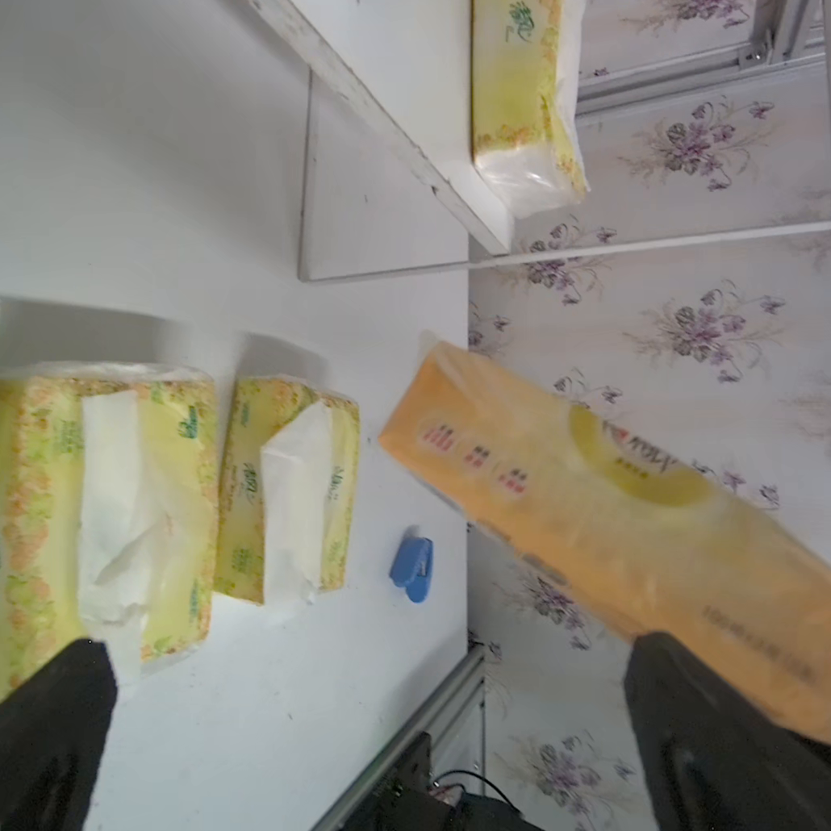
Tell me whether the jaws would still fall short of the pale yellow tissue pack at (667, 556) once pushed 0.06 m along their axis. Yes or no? no
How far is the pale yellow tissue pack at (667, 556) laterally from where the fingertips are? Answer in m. right: 0.070
